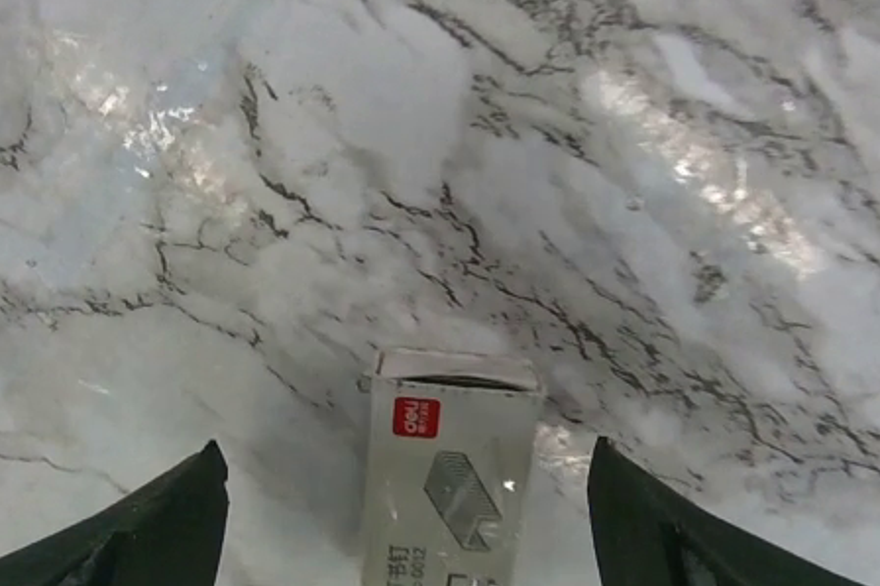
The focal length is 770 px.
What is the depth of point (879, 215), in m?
0.142
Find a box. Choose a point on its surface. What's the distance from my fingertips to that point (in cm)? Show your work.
Where the fingertips would meet: at (405, 468), depth ~ 14.9 cm
Box: at (452, 415), depth ~ 14.4 cm
Ahead = object depth - fingertip depth = 14.4 - 14.9 = -0.5 cm
Right of the fingertips ~ 0.9 cm
Down from the fingertips ~ -1.0 cm
Total distance = sqrt(ahead**2 + right**2 + down**2) = sqrt((-0.5)**2 + 0.9**2 + (-1.0)**2) = 1.4 cm
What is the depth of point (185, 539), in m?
0.125
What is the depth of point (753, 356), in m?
0.154
